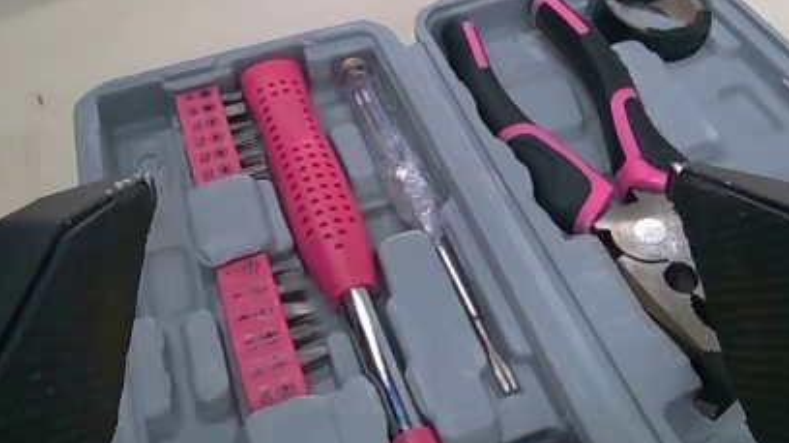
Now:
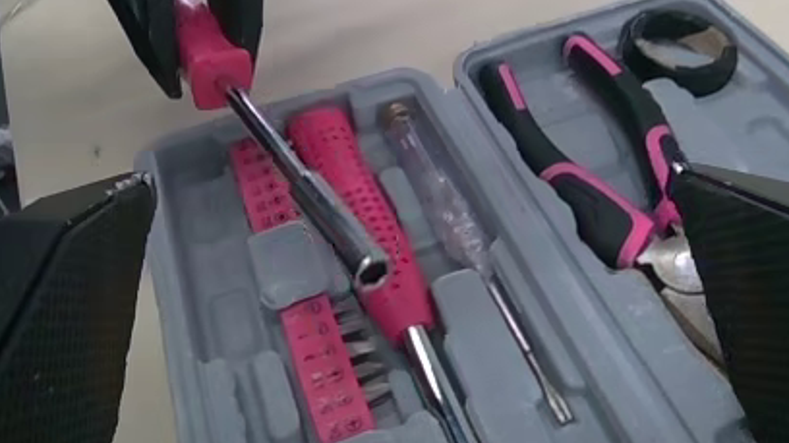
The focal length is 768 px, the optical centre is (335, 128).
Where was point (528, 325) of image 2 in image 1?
[477, 290]
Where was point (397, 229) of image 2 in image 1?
[345, 186]
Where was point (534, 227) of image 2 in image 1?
[489, 188]
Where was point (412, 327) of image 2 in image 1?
[355, 289]
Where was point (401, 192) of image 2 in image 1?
[353, 149]
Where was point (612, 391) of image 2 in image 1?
[559, 360]
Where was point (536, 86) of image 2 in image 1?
[501, 45]
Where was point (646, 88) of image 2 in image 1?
[615, 50]
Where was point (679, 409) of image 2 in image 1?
[629, 380]
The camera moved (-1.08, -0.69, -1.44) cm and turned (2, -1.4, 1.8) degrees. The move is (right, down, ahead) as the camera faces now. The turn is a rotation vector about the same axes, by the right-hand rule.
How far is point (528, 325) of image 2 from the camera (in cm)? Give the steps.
In image 1: (477, 290)
Lens distortion: small
Without the rotation = (477, 290) rotated by (-2, 1.4, -1.8) degrees = (503, 314)
Parallax in x = 503 - 528 = -25 px
Pixels from centre = 503 - 335 = 168 px
Depth = (focal length × move right - pixels from centre × move ahead) / parallax = (768 × (-1.08) - 168 × (-1.44)) / (-25) = (-829.44 - (-241.92)) / (-25) = -587.52 / (-25) = 23.5 cm
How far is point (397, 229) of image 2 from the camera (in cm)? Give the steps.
In image 1: (345, 186)
Lens distortion: small
Without the rotation = (345, 186) rotated by (-2, 1.4, -1.8) degrees = (366, 212)
Parallax in x = 366 - 397 = -31 px
Pixels from centre = 366 - 335 = 31 px
Depth = (focal length × move right - pixels from centre × move ahead) / parallax = (768 × (-1.08) - 31 × (-1.44)) / (-31) = (-829.44 - (-44.64)) / (-31) = -784.8 / (-31) = 25.3 cm
